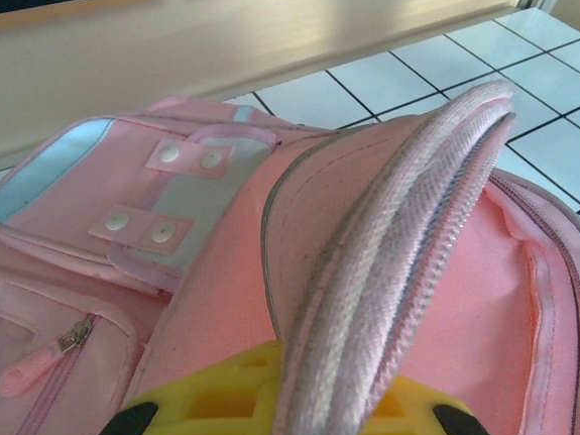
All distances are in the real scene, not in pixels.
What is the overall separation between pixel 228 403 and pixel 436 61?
54.2 centimetres

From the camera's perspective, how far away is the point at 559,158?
0.417 m

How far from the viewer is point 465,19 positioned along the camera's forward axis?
59.4cm

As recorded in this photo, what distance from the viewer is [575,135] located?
44.1 cm

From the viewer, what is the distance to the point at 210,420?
60 millimetres

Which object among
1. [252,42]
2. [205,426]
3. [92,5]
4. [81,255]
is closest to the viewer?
[205,426]

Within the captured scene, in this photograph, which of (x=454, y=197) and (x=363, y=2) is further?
(x=363, y=2)

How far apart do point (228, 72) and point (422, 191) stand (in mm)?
439

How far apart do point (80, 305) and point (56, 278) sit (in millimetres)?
35

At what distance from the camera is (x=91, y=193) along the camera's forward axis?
30.6 cm

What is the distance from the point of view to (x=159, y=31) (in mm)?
394

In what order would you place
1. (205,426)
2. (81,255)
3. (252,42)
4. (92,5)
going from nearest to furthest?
1. (205,426)
2. (81,255)
3. (92,5)
4. (252,42)

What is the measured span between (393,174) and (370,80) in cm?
45.1

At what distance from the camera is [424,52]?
52.6 cm

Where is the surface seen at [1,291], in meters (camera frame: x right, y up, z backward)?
(-0.210, -0.054, -0.285)

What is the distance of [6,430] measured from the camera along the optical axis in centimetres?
23.6

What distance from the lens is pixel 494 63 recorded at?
0.520m

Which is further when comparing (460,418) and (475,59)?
(475,59)

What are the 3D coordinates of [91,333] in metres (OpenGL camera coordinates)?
(-0.131, -0.076, -0.260)

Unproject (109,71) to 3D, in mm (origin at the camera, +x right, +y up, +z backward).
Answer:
(-181, 146, -395)

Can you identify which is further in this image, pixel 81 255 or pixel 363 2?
pixel 363 2

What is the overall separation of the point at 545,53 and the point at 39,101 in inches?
24.46

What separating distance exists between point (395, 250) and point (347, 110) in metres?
0.404
